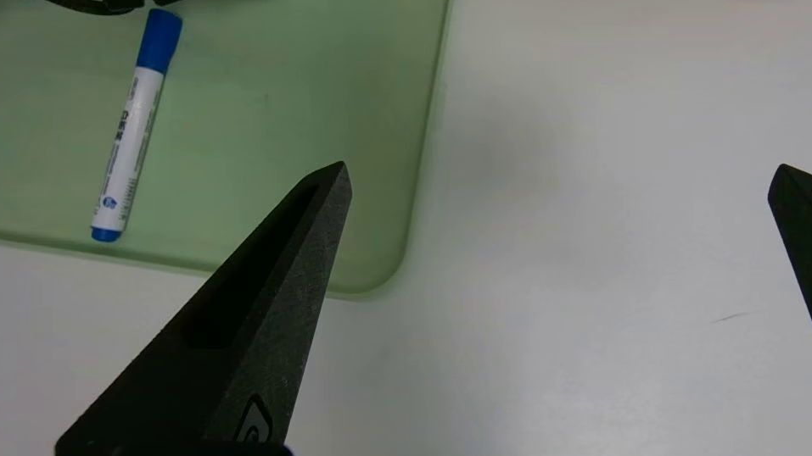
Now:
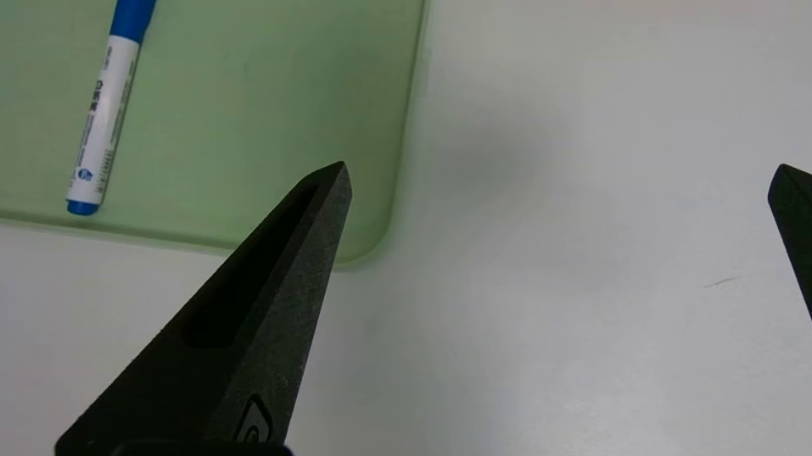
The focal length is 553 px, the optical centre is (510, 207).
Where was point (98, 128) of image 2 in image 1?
[123, 157]
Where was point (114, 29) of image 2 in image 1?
[140, 60]
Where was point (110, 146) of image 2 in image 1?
[134, 174]
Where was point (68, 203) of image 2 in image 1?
[92, 230]
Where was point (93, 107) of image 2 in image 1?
[119, 136]
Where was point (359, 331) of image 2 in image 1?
[374, 359]
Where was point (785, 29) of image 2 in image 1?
[795, 64]
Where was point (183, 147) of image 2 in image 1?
[205, 175]
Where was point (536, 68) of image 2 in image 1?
[550, 101]
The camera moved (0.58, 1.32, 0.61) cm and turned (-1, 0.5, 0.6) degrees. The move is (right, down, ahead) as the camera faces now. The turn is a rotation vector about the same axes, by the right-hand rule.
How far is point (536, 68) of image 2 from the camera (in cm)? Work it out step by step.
In image 1: (550, 101)
Lens distortion: small
With the camera's turn undone = (550, 101) rotated by (1, -0.5, -0.6) degrees = (544, 91)
Disparity in y = 91 - 68 = 23 px
Pixels from centre = 91 - 207 = -116 px
Depth = (focal length × move down - pixels from centre × move ahead) / disparity = (553 × 1.32 - (-116) × 0.61) / 23 = (729.96 - (-70.76)) / 23 = 800.72 / 23 = 34.8 cm
